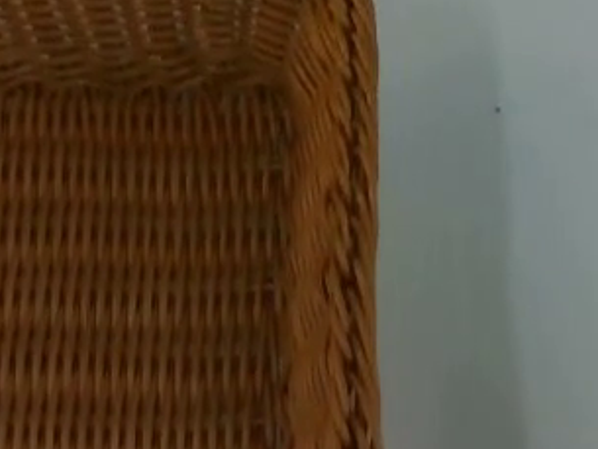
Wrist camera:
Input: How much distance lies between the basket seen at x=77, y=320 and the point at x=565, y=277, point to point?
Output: 175 mm.
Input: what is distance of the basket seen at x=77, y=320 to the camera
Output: 426 mm.
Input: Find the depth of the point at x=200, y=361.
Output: 416 mm.
